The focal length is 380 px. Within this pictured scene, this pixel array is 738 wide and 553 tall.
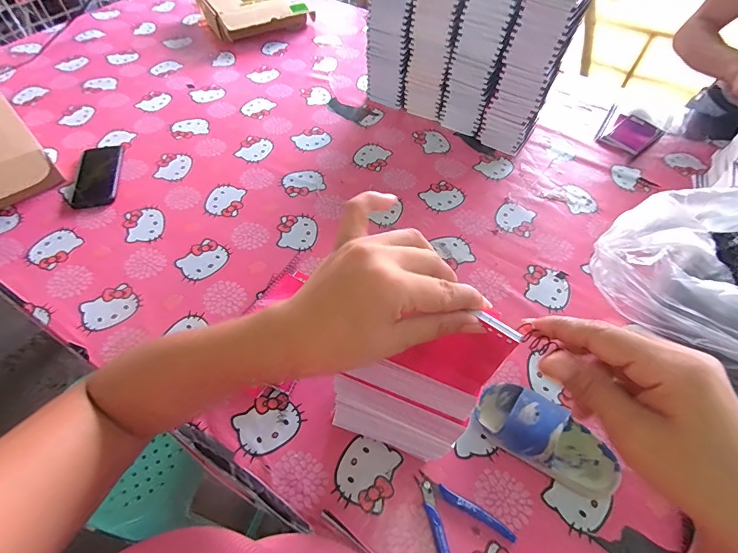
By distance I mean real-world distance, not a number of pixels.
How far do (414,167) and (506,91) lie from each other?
0.228 metres

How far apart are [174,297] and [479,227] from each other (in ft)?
1.780

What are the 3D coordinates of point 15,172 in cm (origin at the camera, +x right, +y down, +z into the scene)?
(-62.9, -18.6, 67.7)

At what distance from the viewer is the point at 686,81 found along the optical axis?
136.7 centimetres

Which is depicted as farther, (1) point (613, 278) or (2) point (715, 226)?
(2) point (715, 226)

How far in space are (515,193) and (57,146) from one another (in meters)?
0.970

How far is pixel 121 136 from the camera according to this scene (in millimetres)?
838

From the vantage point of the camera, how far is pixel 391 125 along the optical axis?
889mm

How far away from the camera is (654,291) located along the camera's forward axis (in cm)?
48.6

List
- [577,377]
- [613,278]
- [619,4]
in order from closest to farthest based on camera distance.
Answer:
[577,377] < [613,278] < [619,4]

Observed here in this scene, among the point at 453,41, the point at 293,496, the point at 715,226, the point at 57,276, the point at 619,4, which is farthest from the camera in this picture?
the point at 619,4

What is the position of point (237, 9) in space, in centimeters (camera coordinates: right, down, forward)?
(-36.8, -74.6, 106.2)

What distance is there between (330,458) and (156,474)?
0.423 metres

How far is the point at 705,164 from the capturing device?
2.707 ft

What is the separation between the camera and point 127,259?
0.647 metres

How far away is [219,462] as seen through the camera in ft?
1.548

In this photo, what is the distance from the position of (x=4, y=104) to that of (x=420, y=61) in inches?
32.96

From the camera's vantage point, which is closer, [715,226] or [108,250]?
[715,226]

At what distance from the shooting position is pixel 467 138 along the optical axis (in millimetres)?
875

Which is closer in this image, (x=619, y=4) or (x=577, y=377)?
(x=577, y=377)

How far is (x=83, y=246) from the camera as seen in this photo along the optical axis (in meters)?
0.670

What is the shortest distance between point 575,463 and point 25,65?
1460 millimetres

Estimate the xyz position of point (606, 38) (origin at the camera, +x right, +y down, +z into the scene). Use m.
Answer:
(0.891, -0.896, 1.429)
